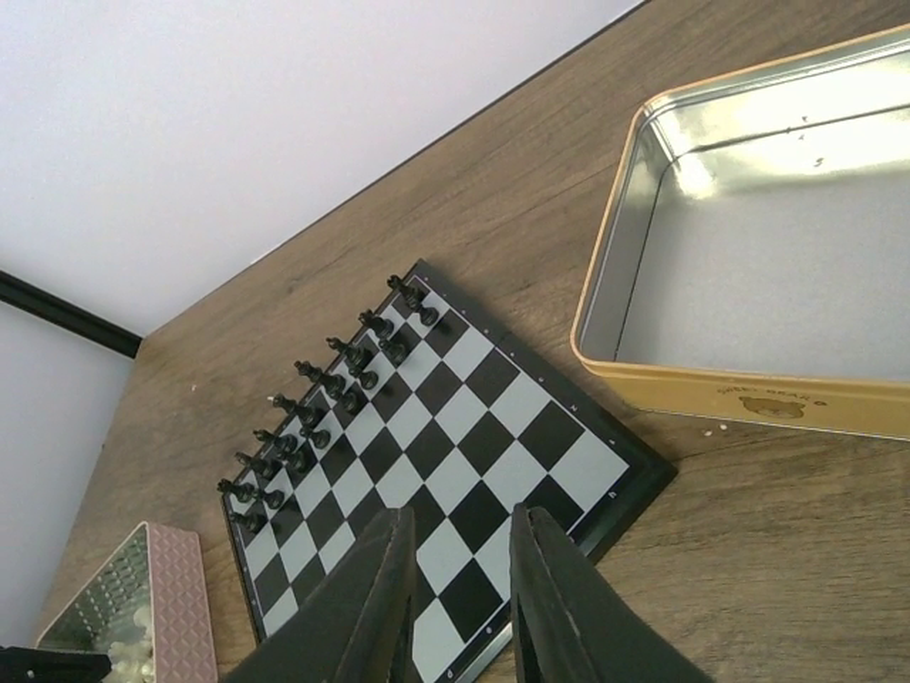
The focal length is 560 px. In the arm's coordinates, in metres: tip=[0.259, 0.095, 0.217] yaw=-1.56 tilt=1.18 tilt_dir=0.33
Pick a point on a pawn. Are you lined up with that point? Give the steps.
Pawn: at (250, 520)
Where the gripper would land, going straight down: (757, 663)
Error right in the image ≈ -0.341 m
Error up in the image ≈ 0.118 m
Image right, in the arm's axes = (cos(yaw), sin(yaw)) = (cos(-1.56), sin(-1.56)) = (0.011, -1.000)
Image up, in the arm's axes = (-sin(yaw), cos(yaw)) = (1.000, 0.011)
Move = error right × image right + error up × image up = -0.341 × (0.011, -1.000) + 0.118 × (1.000, 0.011) = (0.114, 0.342) m
Target = tip + move = (0.259, 0.095) + (0.114, 0.342) = (0.373, 0.437) m
Length of the move = √(0.114² + 0.342²) = 0.360 m
Lined up (within 0.02 m)? 0.360 ≥ 0.02, so no
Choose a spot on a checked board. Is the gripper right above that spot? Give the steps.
Checked board: at (469, 430)
Where the gripper would land, going straight down: (757, 663)
Error right in the image ≈ -0.129 m
Error up in the image ≈ 0.136 m
Image right, in the arm's axes = (cos(yaw), sin(yaw)) = (cos(-1.56), sin(-1.56)) = (0.011, -1.000)
Image up, in the arm's axes = (-sin(yaw), cos(yaw)) = (1.000, 0.011)
Move = error right × image right + error up × image up = -0.129 × (0.011, -1.000) + 0.136 × (1.000, 0.011) = (0.135, 0.130) m
Target = tip + move = (0.259, 0.095) + (0.135, 0.130) = (0.394, 0.225) m
Length of the move = √(0.135² + 0.130²) = 0.187 m
Lined up (within 0.02 m)? 0.187 ≥ 0.02, so no
